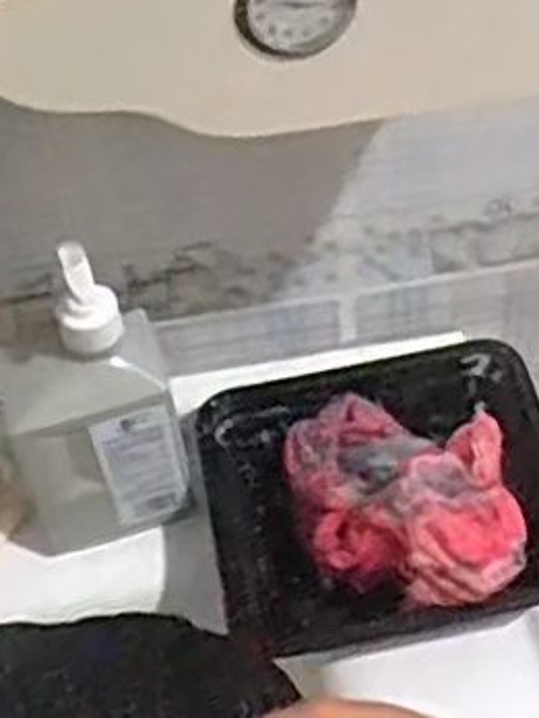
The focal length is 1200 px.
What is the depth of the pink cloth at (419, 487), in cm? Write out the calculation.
Edge pixels: (293, 512), (524, 513)
Actual size ≈ 12.3 cm
Apparent size = √((524 - 293)² + (513 - 512)²) = 231 px
Distance = focal length · actual size / apparent size = 1200 · 12.3 / 231 = 63.9 cm
